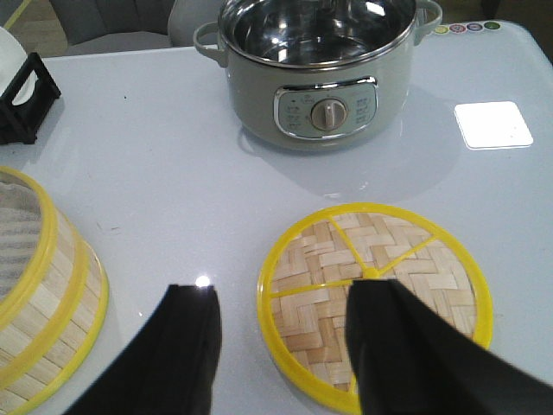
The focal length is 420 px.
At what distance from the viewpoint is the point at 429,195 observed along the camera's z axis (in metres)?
0.51

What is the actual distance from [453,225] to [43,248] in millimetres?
412

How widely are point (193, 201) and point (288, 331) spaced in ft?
0.71

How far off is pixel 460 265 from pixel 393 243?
6.7 cm

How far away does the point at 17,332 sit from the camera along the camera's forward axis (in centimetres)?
33.2

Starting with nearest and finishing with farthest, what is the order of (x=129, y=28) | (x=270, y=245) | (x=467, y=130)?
1. (x=270, y=245)
2. (x=467, y=130)
3. (x=129, y=28)

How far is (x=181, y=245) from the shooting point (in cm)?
49.4

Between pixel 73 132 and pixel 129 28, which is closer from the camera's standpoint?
pixel 73 132

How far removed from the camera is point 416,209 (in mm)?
500

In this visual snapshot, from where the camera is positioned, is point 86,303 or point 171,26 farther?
point 171,26

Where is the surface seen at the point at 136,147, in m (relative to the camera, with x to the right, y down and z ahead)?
(-0.195, -0.071, 0.609)

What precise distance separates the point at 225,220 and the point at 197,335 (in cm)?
42.6

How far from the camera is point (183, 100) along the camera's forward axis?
0.67 metres

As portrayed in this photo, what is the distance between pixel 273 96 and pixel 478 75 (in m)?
0.35

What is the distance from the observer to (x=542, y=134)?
55.8cm

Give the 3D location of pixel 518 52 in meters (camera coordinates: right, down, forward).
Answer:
(0.383, -0.227, 0.672)

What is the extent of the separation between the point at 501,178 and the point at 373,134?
0.16 m

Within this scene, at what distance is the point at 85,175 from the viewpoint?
58.1cm

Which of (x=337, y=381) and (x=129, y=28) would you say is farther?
(x=129, y=28)

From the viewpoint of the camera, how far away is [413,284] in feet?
1.32

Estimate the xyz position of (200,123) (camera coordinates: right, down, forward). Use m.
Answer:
(-0.108, -0.110, 0.631)

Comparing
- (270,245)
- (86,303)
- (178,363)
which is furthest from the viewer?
(270,245)

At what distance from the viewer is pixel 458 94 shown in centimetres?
62.2
